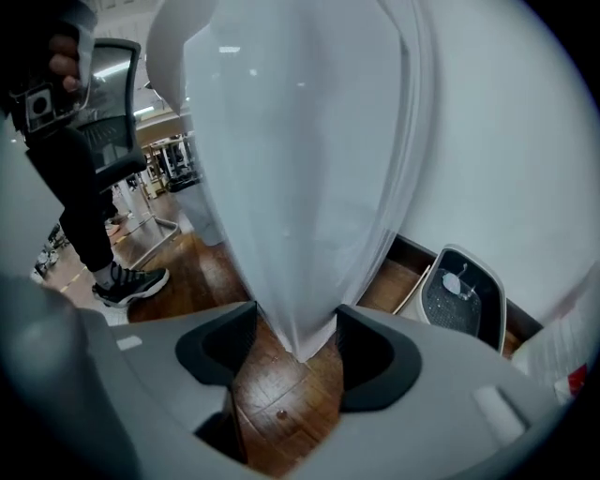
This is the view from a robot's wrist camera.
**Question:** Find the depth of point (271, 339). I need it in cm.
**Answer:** Maybe 25.0 cm.

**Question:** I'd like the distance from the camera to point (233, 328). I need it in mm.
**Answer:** Depth: 62 mm.

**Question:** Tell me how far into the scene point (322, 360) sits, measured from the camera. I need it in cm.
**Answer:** Maybe 21.6 cm.

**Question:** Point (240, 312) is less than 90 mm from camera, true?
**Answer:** Yes

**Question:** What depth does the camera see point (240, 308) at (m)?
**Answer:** I'd say 0.074 m.

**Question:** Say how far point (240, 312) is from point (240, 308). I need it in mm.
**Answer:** Just about 4 mm.

